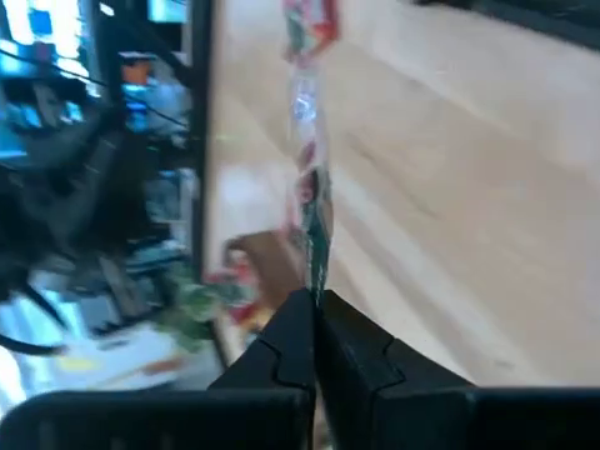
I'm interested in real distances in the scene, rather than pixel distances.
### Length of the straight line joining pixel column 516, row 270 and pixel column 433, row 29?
0.14m

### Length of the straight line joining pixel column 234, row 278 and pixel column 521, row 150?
0.37m

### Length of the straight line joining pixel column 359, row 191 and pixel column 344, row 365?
0.27m

